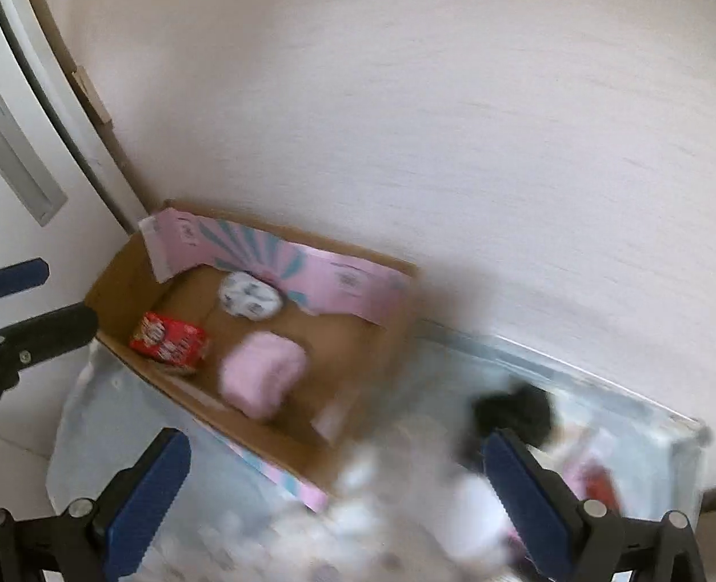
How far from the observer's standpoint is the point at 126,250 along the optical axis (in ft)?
1.071

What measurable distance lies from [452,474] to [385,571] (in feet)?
0.298

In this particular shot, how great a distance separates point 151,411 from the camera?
305mm

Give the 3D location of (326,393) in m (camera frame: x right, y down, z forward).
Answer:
(-0.027, 0.088, 0.293)

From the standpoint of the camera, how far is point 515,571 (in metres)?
0.190

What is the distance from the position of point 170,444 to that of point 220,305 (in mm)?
295

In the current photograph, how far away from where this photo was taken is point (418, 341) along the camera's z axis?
30.6 cm

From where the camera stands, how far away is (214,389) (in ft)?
1.012

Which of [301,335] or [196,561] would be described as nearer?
[196,561]

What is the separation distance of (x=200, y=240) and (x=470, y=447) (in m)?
0.335

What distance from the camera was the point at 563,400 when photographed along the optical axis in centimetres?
27.5

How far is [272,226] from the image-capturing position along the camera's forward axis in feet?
0.981

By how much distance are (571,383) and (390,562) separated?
0.225 m

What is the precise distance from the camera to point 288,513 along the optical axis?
0.232 metres

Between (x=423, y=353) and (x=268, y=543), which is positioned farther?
(x=423, y=353)

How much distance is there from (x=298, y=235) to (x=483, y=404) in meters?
0.209

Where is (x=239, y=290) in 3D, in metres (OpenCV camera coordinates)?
(-0.120, -0.002, 0.343)

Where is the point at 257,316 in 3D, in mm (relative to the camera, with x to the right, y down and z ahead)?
(-99, 24, 336)

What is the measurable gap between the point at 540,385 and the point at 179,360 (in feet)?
1.134

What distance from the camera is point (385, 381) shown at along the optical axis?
28.7 centimetres
